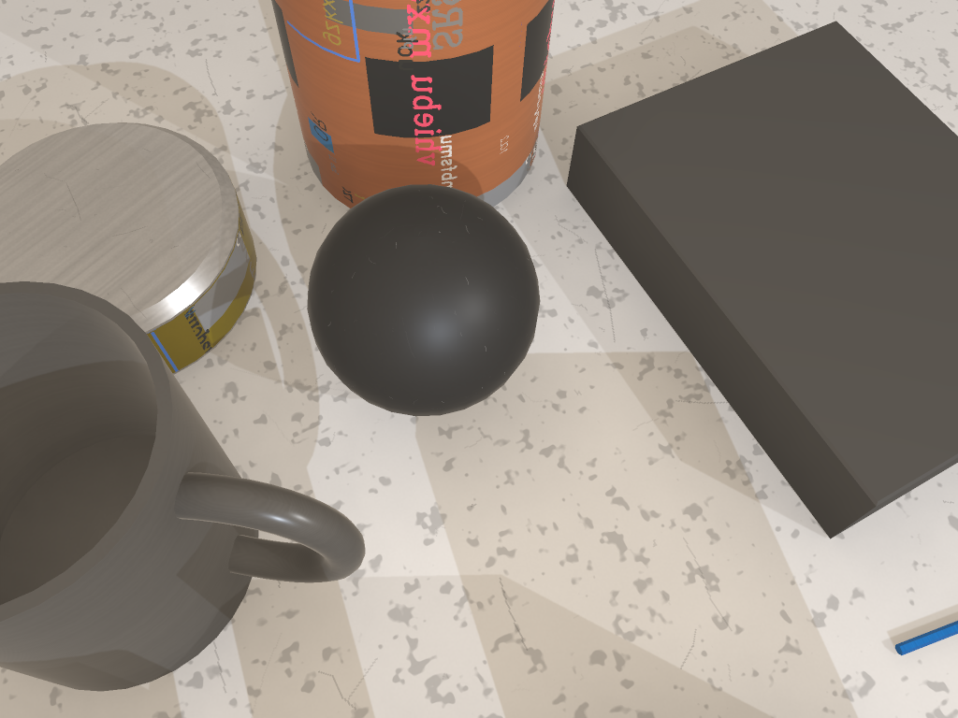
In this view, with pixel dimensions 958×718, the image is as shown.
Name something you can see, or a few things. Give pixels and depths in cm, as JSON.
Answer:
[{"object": "can", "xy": [132, 230], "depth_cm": 25.1}, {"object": "box", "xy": [799, 257], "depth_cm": 25.5}]

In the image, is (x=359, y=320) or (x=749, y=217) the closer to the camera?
(x=359, y=320)

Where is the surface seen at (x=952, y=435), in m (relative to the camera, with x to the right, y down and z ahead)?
(0.129, 0.021, 0.229)

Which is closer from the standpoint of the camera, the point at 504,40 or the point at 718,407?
the point at 504,40

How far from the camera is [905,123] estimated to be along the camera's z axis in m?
0.282

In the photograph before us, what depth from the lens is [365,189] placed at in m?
0.277

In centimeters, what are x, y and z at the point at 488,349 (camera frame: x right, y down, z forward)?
(0.3, -0.3, 22.0)

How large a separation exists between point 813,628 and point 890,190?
139mm

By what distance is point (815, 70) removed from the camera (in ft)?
0.961

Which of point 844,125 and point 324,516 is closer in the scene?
point 324,516

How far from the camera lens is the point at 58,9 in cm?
34.4

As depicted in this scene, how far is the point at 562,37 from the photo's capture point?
0.344 meters

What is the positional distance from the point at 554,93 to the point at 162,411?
8.56 inches

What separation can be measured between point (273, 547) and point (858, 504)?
15.6 cm

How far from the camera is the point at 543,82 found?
0.273 m

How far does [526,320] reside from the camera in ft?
0.746

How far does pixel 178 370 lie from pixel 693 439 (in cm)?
16.3

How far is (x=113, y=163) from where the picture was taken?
263 millimetres
